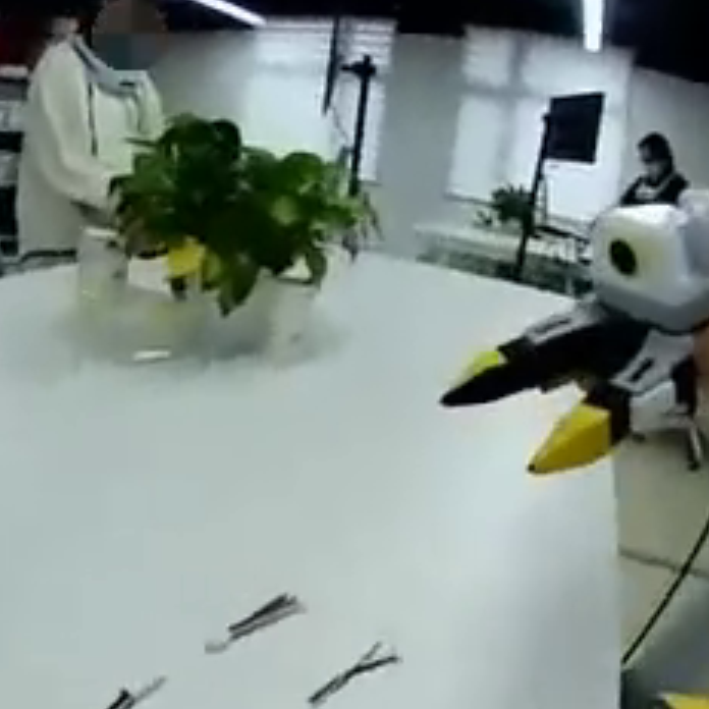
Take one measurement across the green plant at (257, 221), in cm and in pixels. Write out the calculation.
Actual size ≈ 31.7 cm
Edges: (138, 148), (326, 263)
Apparent size = sqrt((326 - 138)^2 + (263 - 148)^2) = 220 px
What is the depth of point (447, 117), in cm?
526.5
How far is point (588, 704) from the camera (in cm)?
35.0
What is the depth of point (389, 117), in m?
5.461
